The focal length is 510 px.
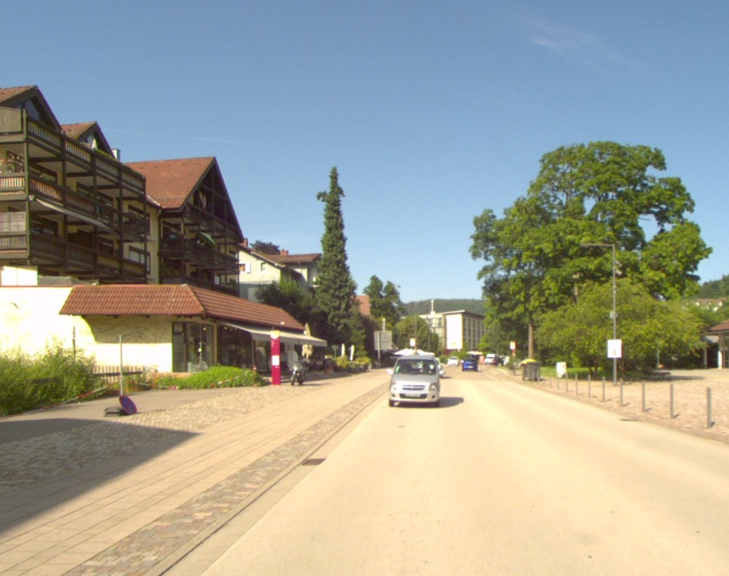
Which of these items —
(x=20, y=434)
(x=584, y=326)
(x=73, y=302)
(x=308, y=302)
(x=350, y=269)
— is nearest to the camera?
(x=20, y=434)

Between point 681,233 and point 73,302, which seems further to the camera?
point 681,233

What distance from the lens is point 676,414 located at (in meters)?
13.2

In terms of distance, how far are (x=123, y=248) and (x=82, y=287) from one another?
284 inches

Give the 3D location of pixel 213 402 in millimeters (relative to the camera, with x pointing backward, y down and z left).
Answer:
(-16968, 3822, 4903)

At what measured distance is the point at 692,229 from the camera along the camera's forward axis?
126 feet

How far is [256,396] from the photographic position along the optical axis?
19.2m

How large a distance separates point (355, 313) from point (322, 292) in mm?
7592

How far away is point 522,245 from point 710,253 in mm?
14854

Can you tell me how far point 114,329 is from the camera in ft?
83.2

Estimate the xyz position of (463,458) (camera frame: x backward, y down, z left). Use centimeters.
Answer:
(-800, 281, -165)

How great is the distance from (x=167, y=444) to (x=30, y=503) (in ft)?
12.3

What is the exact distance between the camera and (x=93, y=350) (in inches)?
995

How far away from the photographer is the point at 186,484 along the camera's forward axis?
7034 mm

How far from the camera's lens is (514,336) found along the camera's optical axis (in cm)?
6407

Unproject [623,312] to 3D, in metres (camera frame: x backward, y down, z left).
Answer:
(-25.84, 1.25, -13.83)

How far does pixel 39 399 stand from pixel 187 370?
8461mm

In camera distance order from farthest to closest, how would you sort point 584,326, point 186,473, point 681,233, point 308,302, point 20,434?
point 308,302 → point 681,233 → point 584,326 → point 20,434 → point 186,473

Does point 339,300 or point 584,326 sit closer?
point 584,326

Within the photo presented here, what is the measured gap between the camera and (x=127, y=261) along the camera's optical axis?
3245 centimetres

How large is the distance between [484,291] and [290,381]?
41089 mm

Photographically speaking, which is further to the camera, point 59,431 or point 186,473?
point 59,431

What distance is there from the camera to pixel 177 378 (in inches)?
933
